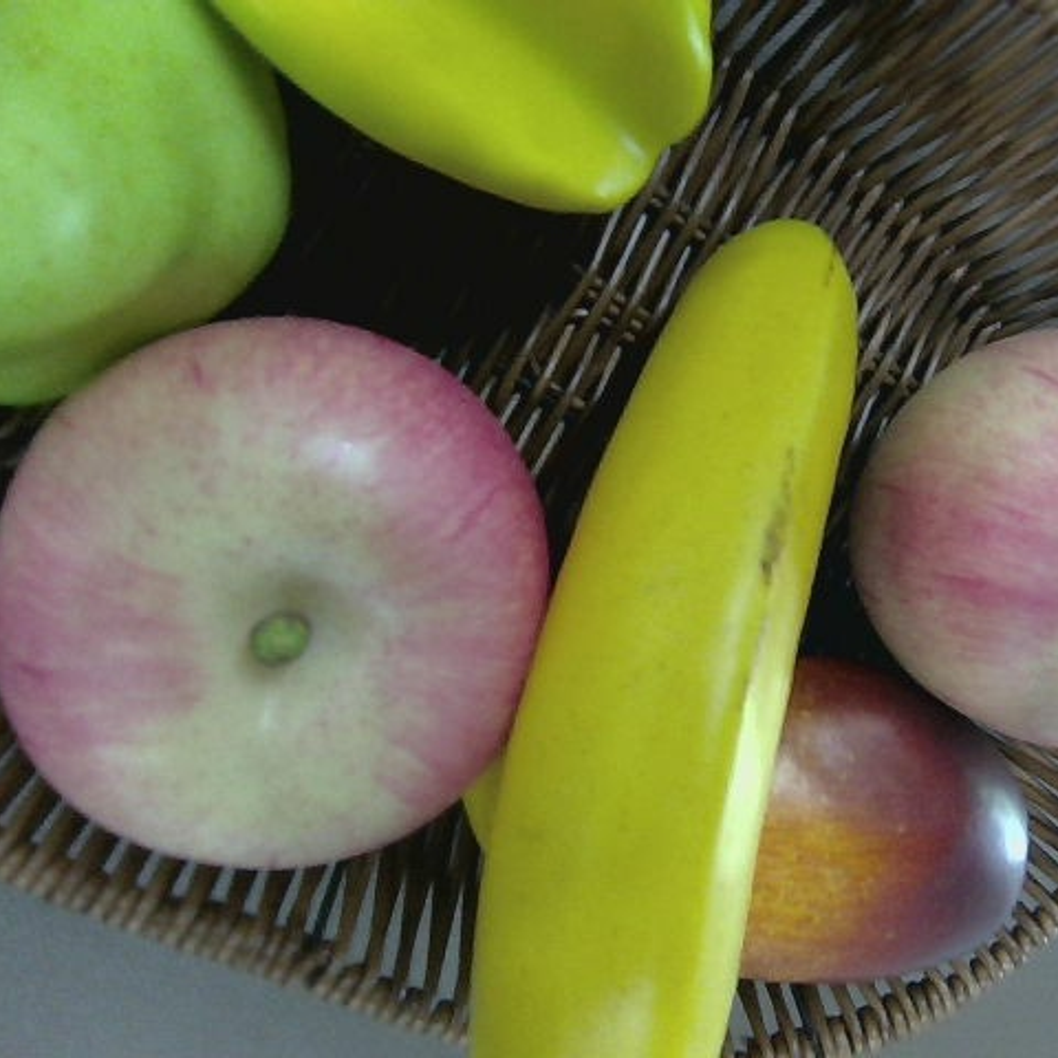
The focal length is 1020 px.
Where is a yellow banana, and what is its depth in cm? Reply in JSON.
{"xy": [640, 754], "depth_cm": 13.9}
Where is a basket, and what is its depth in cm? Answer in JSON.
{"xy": [1001, 177], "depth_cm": 21.7}
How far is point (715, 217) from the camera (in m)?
0.218
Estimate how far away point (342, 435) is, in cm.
13.5
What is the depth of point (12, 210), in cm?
11.1
